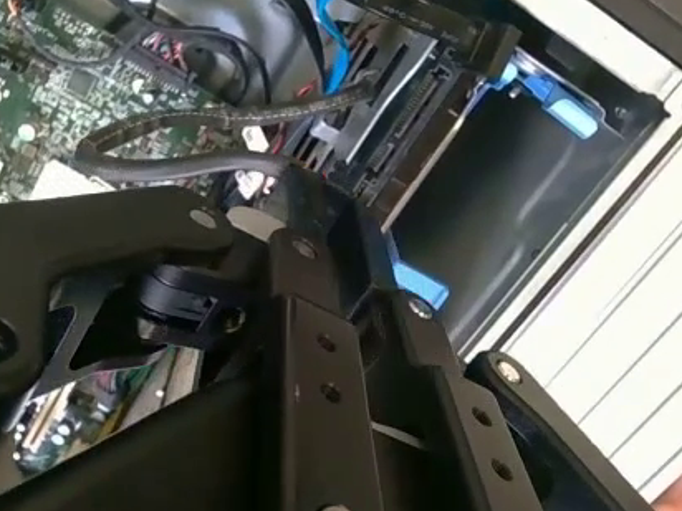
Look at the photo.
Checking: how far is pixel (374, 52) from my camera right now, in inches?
Approximately 9.1 inches.

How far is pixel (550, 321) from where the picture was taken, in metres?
0.422 metres, roughly.

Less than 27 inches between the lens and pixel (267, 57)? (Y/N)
Y

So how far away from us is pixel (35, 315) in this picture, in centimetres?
7.3 centimetres or so.

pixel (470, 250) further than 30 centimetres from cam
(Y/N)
N

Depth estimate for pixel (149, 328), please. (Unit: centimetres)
Roughly 10.5 centimetres.

